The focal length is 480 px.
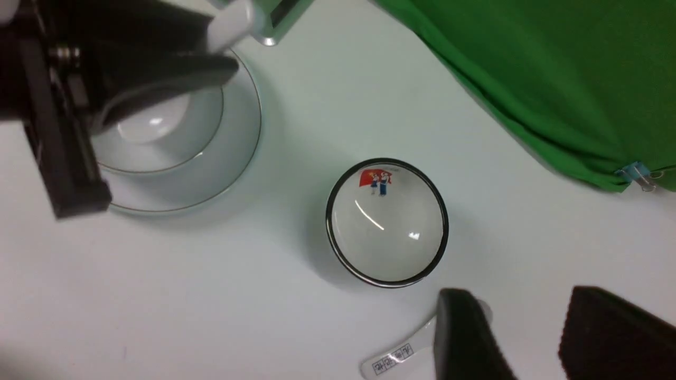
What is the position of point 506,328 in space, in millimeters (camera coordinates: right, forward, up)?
(160, 483, -130)

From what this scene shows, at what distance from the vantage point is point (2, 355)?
1.174 ft

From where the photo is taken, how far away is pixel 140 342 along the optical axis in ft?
1.27

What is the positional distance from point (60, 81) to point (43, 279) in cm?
25.2

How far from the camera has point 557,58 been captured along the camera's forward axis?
1.485 ft

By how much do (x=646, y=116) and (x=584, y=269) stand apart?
17.3cm

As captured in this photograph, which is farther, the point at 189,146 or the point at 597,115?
the point at 597,115

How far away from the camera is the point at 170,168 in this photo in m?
0.41

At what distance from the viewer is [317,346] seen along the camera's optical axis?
16.78 inches

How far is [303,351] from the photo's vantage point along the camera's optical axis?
42.2 cm

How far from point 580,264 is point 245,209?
36.3 centimetres

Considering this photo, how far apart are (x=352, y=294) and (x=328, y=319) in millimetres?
32

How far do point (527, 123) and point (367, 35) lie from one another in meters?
0.20

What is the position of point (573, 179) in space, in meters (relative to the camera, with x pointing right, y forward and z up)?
(0.255, 0.544, 0.022)

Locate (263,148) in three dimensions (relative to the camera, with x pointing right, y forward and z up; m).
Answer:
(-0.079, 0.448, 0.047)

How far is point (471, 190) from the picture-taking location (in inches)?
19.83

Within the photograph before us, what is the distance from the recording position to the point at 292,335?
42.2 cm

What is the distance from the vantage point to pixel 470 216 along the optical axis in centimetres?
49.7

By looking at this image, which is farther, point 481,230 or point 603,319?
point 481,230

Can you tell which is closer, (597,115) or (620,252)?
(597,115)

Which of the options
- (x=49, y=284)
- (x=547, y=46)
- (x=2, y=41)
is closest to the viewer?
(x=2, y=41)

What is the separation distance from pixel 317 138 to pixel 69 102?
29.0 centimetres

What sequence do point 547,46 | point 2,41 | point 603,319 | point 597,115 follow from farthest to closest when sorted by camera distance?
point 597,115 → point 547,46 → point 2,41 → point 603,319
